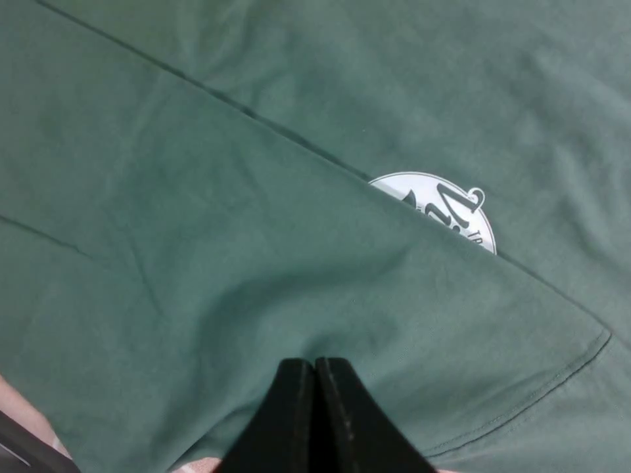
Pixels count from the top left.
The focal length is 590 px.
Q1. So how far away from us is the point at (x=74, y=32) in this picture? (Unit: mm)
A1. 305 millimetres

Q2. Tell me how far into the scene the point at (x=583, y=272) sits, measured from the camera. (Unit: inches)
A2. 11.2 inches

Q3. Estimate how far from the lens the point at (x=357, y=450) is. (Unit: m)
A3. 0.080 metres

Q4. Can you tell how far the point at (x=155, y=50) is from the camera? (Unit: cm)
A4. 30.2 centimetres

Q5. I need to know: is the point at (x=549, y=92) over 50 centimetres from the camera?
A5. No

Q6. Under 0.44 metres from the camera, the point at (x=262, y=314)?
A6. Yes

